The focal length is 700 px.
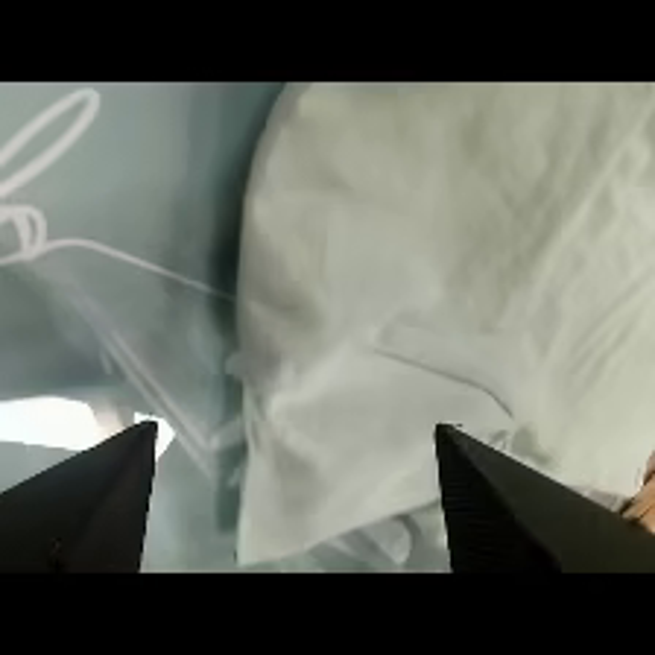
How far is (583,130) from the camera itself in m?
0.26

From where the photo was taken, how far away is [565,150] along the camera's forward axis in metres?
0.26

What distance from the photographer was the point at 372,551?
1.154 ft

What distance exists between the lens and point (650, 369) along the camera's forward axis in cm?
44.9

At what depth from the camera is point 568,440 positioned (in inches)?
17.28

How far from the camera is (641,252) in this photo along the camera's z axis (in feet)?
1.13

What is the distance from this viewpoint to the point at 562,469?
1.541 feet
